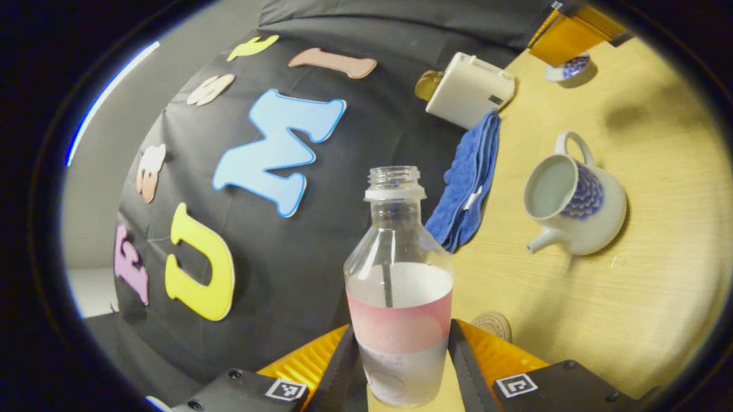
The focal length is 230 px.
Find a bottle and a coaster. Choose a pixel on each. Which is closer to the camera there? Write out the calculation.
Bottle: pixel (399, 288), depth ~ 9.5 cm
Coaster: pixel (493, 323), depth ~ 22.6 cm
Depths: 9.5 < 22.6
Answer: bottle
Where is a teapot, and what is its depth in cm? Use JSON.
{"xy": [575, 206], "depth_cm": 11.9}
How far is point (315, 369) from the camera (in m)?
0.08
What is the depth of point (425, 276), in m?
0.10
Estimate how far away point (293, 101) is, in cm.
49.6
